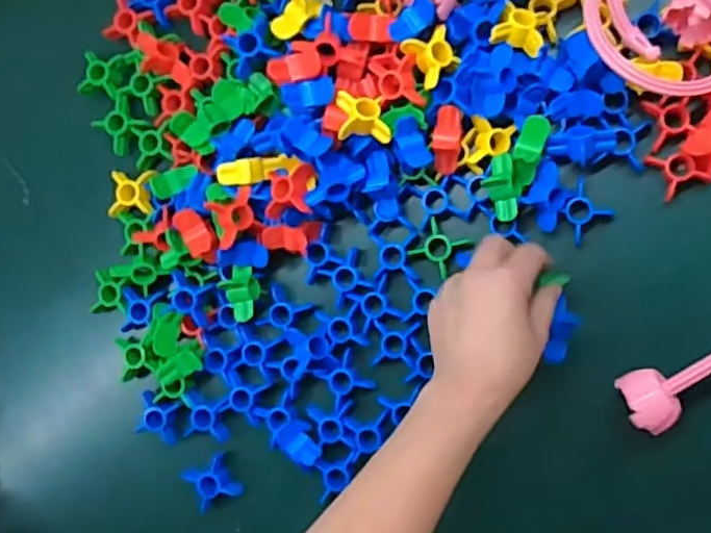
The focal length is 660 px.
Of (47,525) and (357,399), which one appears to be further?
(47,525)

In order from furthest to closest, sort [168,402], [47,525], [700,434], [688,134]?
[47,525], [168,402], [700,434], [688,134]

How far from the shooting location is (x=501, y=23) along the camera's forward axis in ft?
1.688

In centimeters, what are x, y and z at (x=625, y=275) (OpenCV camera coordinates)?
(23.4, 0.8, 54.7)

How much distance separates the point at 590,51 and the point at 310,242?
280 millimetres

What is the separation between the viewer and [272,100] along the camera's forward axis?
584 mm

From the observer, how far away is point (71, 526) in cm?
70.4

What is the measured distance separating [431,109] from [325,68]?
0.093 metres

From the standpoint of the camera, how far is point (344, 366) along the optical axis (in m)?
0.579

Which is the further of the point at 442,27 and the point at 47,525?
the point at 47,525

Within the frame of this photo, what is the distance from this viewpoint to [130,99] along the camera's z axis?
0.650 m

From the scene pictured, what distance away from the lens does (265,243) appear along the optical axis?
58.2cm

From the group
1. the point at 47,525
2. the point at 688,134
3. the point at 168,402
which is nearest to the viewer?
the point at 688,134

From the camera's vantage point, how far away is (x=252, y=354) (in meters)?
0.608

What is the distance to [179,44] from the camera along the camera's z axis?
2.081 ft

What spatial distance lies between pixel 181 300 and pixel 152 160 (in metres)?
0.136

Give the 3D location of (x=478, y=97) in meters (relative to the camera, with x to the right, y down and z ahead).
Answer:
(0.101, -0.138, 0.530)

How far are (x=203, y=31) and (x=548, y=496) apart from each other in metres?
0.527

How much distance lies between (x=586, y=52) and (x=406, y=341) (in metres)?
0.277

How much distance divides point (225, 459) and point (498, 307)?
33.5cm

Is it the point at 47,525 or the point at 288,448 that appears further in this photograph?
the point at 47,525

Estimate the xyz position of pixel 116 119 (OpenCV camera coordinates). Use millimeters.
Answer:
(-218, -137, 649)

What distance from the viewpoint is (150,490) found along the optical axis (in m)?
0.679
